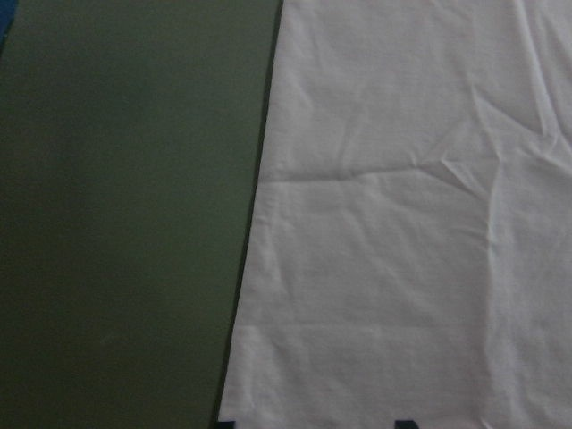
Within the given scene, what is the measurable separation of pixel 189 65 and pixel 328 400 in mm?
165

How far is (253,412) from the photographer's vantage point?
0.175 metres

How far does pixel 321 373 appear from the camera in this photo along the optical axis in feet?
0.582

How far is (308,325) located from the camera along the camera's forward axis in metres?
0.180

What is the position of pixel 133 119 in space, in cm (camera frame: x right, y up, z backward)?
(-7.1, 4.5, -19.2)

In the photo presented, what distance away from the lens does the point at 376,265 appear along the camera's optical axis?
0.186m

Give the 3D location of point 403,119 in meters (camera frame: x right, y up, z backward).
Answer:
(0.056, 0.047, -0.200)

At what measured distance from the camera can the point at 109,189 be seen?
0.612 ft

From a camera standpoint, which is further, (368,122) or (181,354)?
(368,122)

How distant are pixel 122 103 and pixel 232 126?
0.171 ft

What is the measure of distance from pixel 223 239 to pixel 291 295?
0.039 m

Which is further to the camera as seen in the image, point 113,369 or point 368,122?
point 368,122

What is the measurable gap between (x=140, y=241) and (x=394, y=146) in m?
0.124

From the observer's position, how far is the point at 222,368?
17.8cm

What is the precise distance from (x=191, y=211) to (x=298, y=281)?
0.057 meters

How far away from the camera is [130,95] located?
0.637 feet

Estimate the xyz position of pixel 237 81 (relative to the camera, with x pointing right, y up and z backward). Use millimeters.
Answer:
(-24, 65, -199)

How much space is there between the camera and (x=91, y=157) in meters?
0.188

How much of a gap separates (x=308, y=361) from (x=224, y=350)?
0.036 meters

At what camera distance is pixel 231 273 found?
0.184 m

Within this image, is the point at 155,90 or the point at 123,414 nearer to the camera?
the point at 123,414
